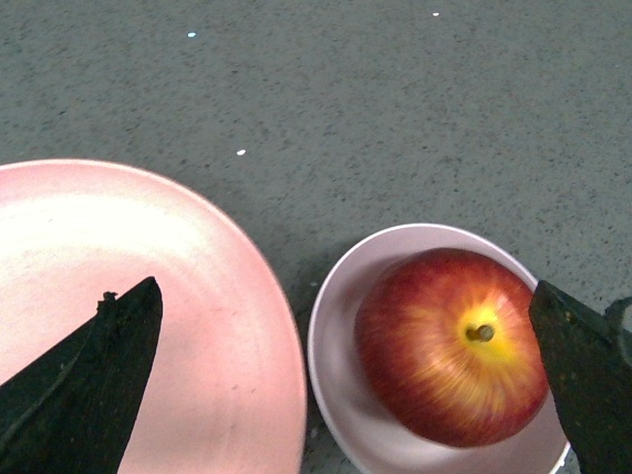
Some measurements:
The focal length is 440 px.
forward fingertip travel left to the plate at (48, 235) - 0.106 m
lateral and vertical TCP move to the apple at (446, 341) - 0.043 m right, then 0.055 m down
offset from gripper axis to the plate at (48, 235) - 0.136 m left, then 0.051 m down
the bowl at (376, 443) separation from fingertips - 0.116 m
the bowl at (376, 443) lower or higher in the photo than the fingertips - lower
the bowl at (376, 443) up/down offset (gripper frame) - 0.109 m down
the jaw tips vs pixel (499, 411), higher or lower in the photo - higher
